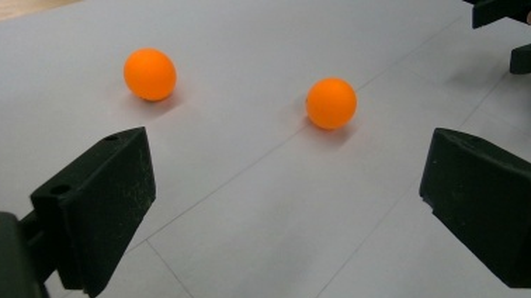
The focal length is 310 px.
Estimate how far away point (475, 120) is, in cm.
28.7
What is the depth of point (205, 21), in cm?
34.7
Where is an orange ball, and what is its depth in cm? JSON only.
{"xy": [149, 68], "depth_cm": 22.9}
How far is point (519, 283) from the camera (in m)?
0.066
